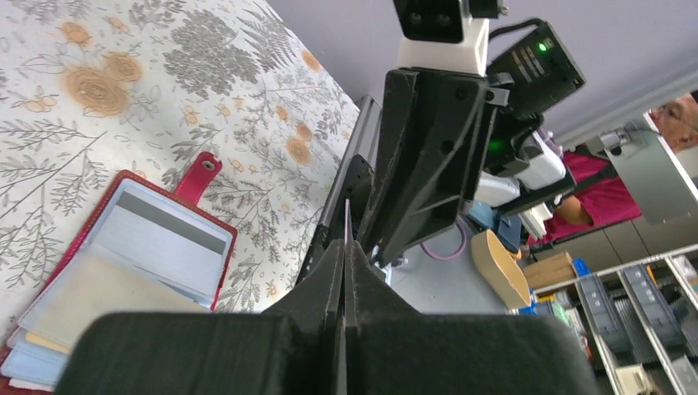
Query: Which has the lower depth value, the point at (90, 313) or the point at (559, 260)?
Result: The point at (90, 313)
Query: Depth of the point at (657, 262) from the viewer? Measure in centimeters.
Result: 352.0cm
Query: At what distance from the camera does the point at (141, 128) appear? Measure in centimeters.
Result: 29.8cm
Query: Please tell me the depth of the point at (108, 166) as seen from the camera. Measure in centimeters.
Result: 26.3cm
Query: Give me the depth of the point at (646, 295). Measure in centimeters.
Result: 330.6cm
